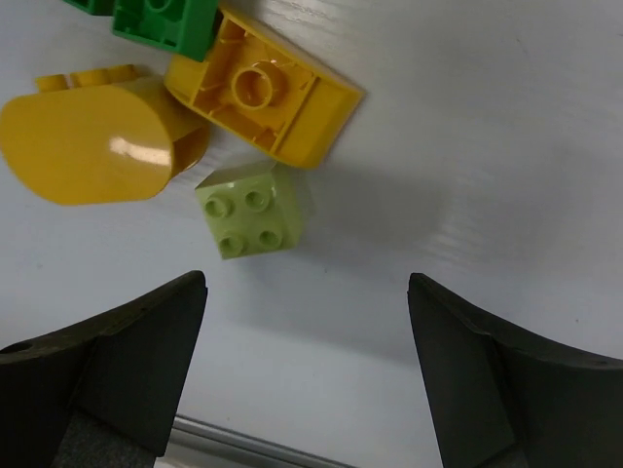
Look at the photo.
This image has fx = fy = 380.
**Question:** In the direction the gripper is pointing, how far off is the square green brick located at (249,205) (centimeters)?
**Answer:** 1.5cm

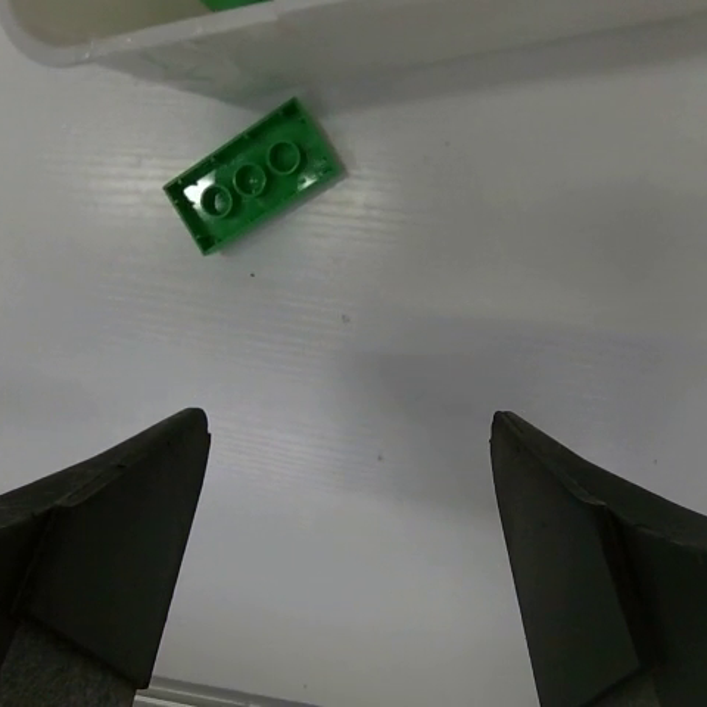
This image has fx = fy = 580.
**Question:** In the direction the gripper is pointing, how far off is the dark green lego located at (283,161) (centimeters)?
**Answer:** 11.8cm

